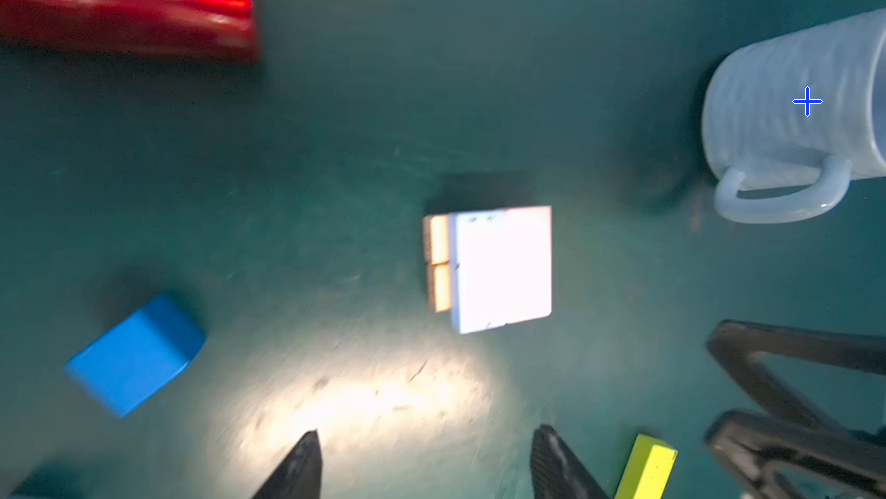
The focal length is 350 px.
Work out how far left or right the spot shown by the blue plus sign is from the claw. 23 centimeters right
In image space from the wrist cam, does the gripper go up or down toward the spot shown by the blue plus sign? Up
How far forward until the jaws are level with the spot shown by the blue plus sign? 16 centimeters
